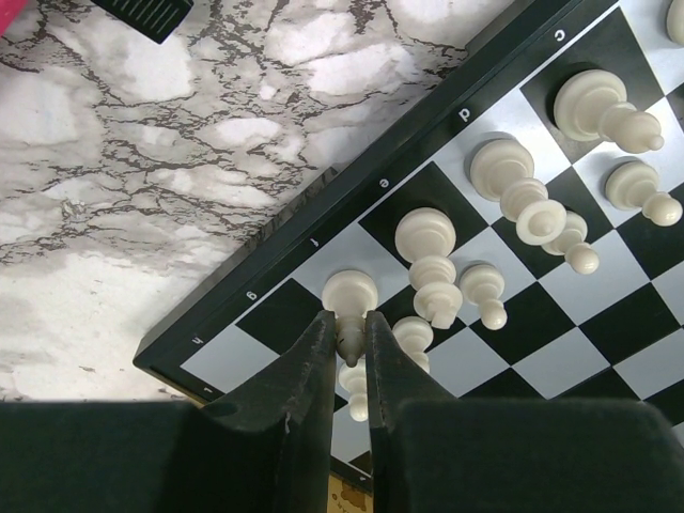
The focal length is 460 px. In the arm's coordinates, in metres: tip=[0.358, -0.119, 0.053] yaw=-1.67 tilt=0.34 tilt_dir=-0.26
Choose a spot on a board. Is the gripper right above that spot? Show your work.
Board: pixel (682, 331)
Going straight down, the gripper lands at: (350, 299)
Error right in the image ≈ 0.137 m
Error up in the image ≈ -0.030 m
Image right, in the arm's axes = (cos(yaw), sin(yaw)) = (cos(-1.67), sin(-1.67)) = (-0.099, -0.995)
Image up, in the arm's axes = (-sin(yaw), cos(yaw)) = (0.995, -0.099)
Move = error right × image right + error up × image up = 0.137 × (-0.099, -0.995) + (-0.030) × (0.995, -0.099) = (-0.043, -0.133) m
New position = tip + move = (0.358, -0.119) + (-0.043, -0.133) = (0.315, -0.252) m
Length of the move = √((-0.043)² + (-0.133)²) = 0.140 m
Lined up (within 0.02 m)? 0.140 ≥ 0.02, so no
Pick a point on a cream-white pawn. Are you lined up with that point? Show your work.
Cream-white pawn: pixel (632, 184)
Going straight down, the gripper lands at: (350, 299)
Error right in the image ≈ 0.088 m
Error up in the image ≈ 0.040 m
Image right, in the arm's axes = (cos(yaw), sin(yaw)) = (cos(-1.67), sin(-1.67)) = (-0.099, -0.995)
Image up, in the arm's axes = (-sin(yaw), cos(yaw)) = (0.995, -0.099)
Move = error right × image right + error up × image up = 0.088 × (-0.099, -0.995) + 0.040 × (0.995, -0.099) = (0.031, -0.092) m
New position = tip + move = (0.358, -0.119) + (0.031, -0.092) = (0.389, -0.211) m
Length of the move = √(0.031² + (-0.092)²) = 0.097 m
Lined up (within 0.02 m)? 0.097 ≥ 0.02, so no
